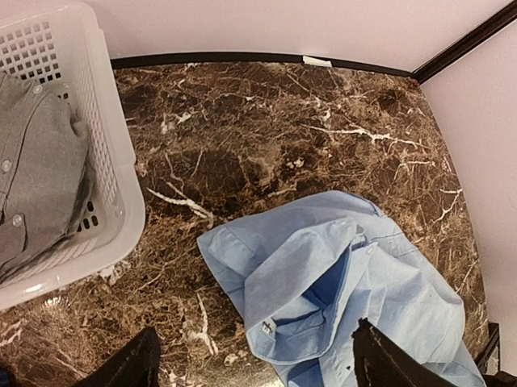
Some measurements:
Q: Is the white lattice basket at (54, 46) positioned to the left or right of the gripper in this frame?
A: left
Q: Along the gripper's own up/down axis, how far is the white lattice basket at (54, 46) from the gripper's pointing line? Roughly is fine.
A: up 146 mm
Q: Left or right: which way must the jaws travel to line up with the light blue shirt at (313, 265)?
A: right
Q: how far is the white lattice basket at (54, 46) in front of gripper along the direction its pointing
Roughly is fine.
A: approx. 200 mm
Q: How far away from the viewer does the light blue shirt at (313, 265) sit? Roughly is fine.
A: approx. 215 mm
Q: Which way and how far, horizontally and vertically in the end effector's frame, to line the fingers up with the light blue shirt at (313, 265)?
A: right 47 mm; down 53 mm
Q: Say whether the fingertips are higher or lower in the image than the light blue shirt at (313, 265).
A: lower
